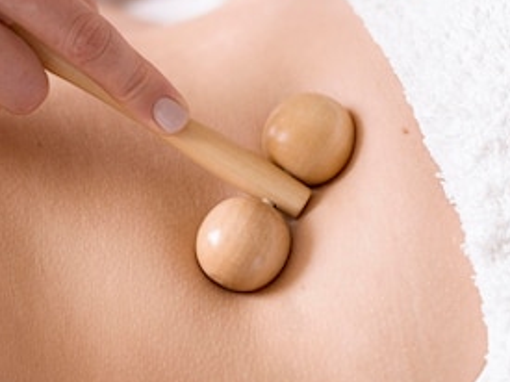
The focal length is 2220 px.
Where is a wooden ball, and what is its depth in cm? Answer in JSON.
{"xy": [243, 243], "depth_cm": 83.7}
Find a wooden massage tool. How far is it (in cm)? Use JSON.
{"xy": [262, 180], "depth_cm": 86.0}
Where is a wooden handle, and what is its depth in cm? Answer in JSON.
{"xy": [201, 145], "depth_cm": 85.3}
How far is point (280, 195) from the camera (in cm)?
86.3
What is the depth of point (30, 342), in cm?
84.1
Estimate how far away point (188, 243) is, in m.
0.864
